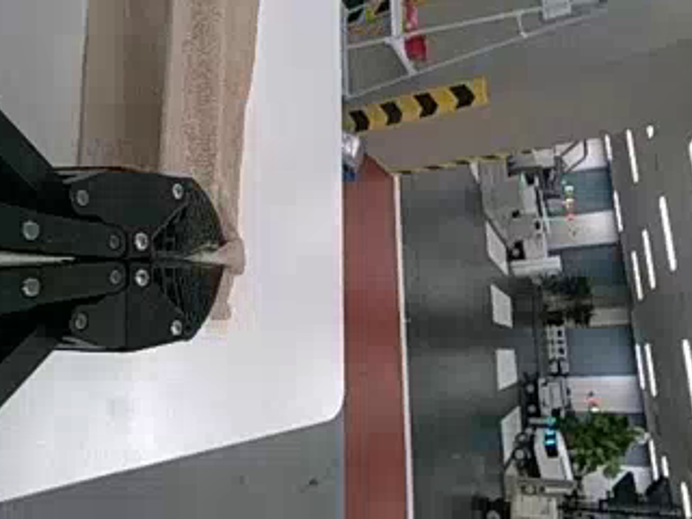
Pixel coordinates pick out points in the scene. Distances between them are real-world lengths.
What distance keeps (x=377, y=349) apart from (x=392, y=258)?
27.35 inches

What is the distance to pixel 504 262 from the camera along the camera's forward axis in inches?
323.80

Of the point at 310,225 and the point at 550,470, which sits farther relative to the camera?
the point at 550,470

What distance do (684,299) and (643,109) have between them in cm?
606.7

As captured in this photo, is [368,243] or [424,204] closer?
[368,243]

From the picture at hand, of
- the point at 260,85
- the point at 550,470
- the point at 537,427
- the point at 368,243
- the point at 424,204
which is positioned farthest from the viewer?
the point at 537,427

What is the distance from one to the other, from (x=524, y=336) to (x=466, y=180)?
472.6 centimetres

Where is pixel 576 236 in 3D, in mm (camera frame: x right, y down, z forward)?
(7012, -689, 13752)

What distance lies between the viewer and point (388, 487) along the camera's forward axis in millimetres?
2736

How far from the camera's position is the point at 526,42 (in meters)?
2.114

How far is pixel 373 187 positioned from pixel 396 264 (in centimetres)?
59.2

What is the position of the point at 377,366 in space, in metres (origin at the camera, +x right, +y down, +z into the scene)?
(0.191, 0.636, 2.787)

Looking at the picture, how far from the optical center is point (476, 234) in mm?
6110

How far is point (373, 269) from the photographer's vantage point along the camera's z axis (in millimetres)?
2907

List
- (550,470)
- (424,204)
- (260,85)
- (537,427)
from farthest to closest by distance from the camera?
1. (537,427)
2. (550,470)
3. (424,204)
4. (260,85)

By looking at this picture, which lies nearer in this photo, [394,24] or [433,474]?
[394,24]

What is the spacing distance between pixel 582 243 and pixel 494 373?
947.6 centimetres

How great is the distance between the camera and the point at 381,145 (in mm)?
2780

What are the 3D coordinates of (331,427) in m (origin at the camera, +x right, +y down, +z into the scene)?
(-0.061, 0.783, 2.201)

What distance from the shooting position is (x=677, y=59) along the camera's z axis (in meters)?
1.944

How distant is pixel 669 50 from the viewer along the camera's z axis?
6.178 ft

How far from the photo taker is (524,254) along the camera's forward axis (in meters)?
9.026

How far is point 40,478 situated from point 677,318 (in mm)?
9283
